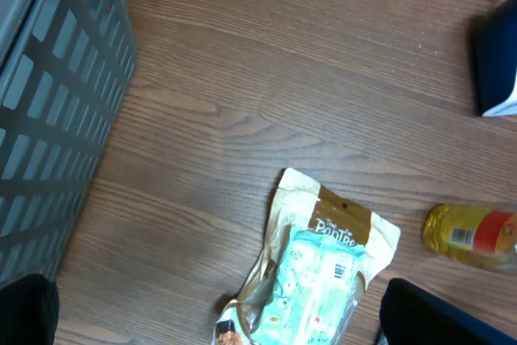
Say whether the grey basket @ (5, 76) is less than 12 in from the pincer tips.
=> Yes.
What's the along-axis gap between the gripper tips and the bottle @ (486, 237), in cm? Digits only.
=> 19
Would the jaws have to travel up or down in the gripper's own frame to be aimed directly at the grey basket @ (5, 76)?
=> up
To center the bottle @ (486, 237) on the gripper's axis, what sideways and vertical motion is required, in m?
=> 0.26 right / 0.12 down
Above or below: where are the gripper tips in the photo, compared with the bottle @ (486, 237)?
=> Below.
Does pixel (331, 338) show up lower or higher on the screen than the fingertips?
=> Lower.
